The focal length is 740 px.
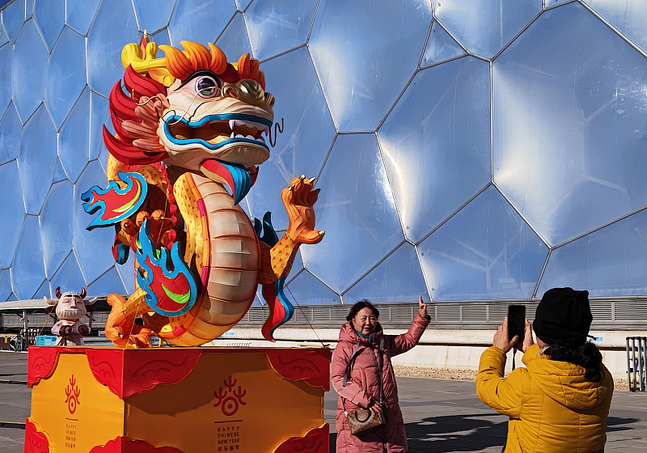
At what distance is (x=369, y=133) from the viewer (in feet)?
48.9

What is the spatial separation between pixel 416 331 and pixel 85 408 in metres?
2.17

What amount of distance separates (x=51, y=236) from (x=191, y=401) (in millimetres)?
21337

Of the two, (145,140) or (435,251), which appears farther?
(435,251)

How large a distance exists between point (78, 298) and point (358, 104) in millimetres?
6843

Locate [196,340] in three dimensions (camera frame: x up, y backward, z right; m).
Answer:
(-0.81, -5.20, -0.89)

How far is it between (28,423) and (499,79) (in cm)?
1013

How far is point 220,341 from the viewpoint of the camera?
17328mm

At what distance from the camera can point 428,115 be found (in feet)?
46.0

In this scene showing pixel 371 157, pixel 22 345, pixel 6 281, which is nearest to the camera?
pixel 371 157

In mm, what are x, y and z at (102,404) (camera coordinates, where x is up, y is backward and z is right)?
(-1083, -4484, -1344)

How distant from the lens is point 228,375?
4691 millimetres

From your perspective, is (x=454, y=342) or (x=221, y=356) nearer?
(x=221, y=356)

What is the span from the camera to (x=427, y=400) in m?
9.12

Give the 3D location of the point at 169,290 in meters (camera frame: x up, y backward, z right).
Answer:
(-0.42, -4.90, -1.02)

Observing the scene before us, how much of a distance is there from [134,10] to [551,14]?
44.0ft

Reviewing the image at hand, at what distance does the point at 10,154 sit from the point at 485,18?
1968cm

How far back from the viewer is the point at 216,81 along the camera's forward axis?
5.23m

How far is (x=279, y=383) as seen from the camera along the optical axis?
491cm

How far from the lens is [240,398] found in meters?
4.73

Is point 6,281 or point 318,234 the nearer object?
point 318,234

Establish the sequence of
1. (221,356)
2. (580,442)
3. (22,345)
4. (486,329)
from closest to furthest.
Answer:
(580,442), (221,356), (486,329), (22,345)

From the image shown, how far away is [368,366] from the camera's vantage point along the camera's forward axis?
14.8 ft
